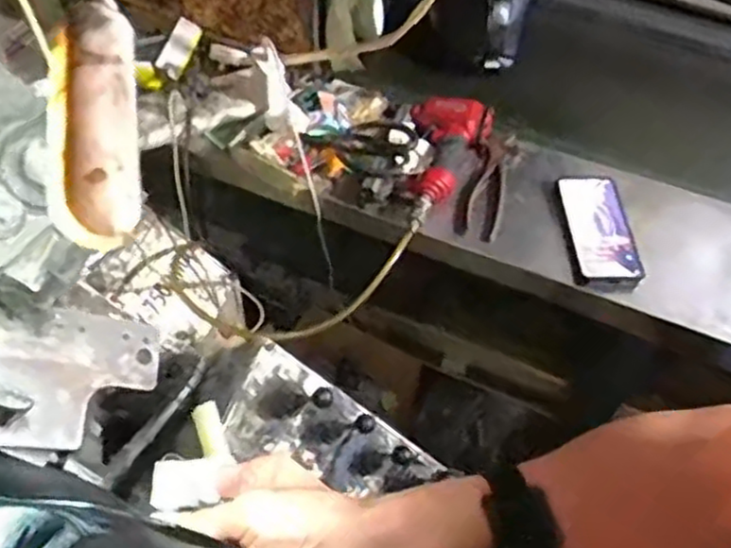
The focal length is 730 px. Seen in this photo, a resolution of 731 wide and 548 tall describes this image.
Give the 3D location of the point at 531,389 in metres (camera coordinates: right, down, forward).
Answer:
(0.364, 0.254, 1.602)

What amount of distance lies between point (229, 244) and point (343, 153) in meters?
0.839

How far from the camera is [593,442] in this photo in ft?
1.439

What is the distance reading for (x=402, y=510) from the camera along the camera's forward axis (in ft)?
1.316

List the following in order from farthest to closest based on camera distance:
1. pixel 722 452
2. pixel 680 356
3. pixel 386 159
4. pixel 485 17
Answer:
pixel 485 17 → pixel 386 159 → pixel 680 356 → pixel 722 452

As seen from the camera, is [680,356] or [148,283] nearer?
[680,356]

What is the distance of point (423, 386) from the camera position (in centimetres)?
171.1

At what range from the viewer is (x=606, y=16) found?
1364 millimetres

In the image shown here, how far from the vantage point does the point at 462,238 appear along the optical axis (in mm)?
973

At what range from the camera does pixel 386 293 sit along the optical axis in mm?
1602

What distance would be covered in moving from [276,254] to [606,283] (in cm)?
101.0

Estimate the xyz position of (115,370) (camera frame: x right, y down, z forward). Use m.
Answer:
(-0.169, 0.066, 0.495)

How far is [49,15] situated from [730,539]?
1243 mm

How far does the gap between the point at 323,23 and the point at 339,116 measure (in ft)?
0.529

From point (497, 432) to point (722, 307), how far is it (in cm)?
87.4

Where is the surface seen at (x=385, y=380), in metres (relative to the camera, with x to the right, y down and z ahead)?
(0.047, 0.250, 1.717)

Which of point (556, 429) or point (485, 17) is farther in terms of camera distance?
point (556, 429)

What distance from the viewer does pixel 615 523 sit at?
0.433 metres

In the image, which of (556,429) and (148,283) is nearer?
(148,283)

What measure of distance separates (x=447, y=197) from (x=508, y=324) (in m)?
0.632

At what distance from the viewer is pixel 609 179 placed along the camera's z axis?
101.0 centimetres

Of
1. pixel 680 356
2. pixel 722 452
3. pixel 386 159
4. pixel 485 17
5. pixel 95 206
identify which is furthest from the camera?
pixel 485 17

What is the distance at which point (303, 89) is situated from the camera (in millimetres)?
1108
